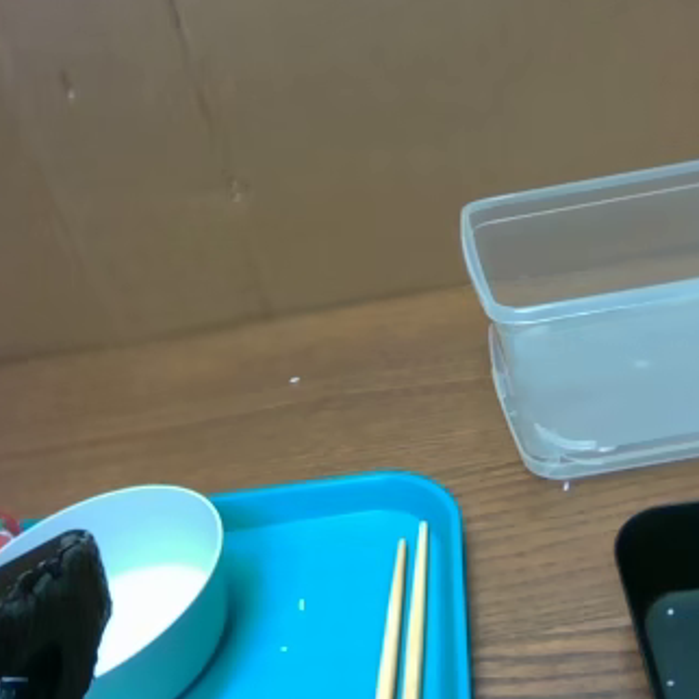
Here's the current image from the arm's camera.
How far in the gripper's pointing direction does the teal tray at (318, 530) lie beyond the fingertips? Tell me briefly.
21.9 cm more.

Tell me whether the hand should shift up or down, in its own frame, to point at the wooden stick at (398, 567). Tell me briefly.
The gripper should go down.

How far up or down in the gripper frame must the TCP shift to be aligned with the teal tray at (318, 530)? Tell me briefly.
You'd move 18.9 cm down.

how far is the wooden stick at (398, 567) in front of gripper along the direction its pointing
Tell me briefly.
18.1 cm in the pointing direction.

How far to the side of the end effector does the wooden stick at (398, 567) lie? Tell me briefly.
2.0 cm to the left, roughly.

